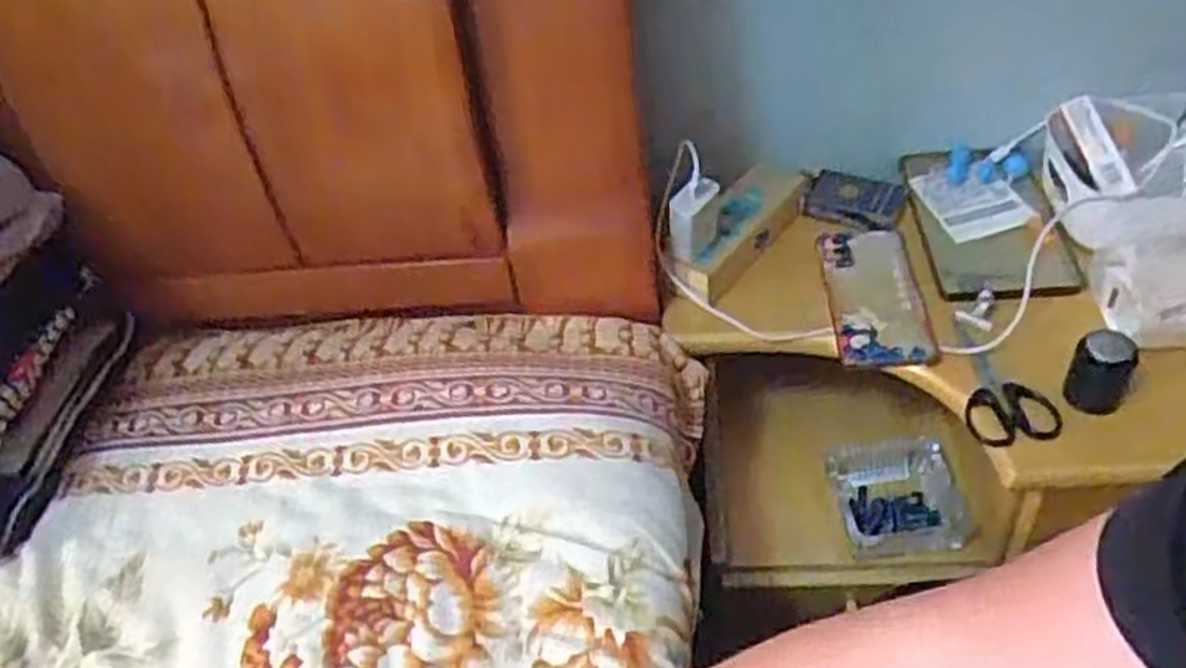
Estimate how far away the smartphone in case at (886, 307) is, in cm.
79.0
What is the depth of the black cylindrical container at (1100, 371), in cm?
67.7
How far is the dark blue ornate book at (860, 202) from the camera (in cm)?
87.2
